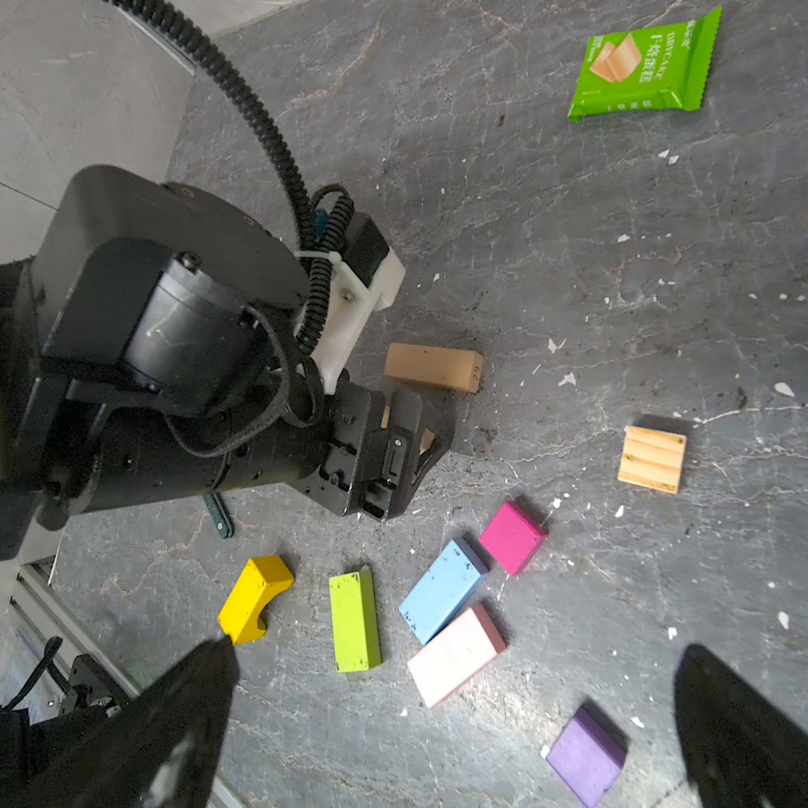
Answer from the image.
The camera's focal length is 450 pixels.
- In a left-to-right scan of the image, is the green snack packet at pixel (644, 69) met after or before the midpoint?
- After
- So that the arms' paths don't cross, which object should the left-hand arm in the image handle, the green snack packet at pixel (644, 69) or the pink bar at pixel (469, 644)?
- The pink bar
- If the small tan cube at pixel (653, 450) drifted to the left in the image and the pink bar at pixel (469, 644) didn't move, would the two get closer horizontally?
- Yes
- Would the small tan cube at pixel (653, 450) appear on the left or right if this photo were shown unmirrored?
- Right
- Which of the small tan cube at pixel (653, 450) or the green snack packet at pixel (644, 69) leaves more empty space between itself and the top of the image?
- The small tan cube
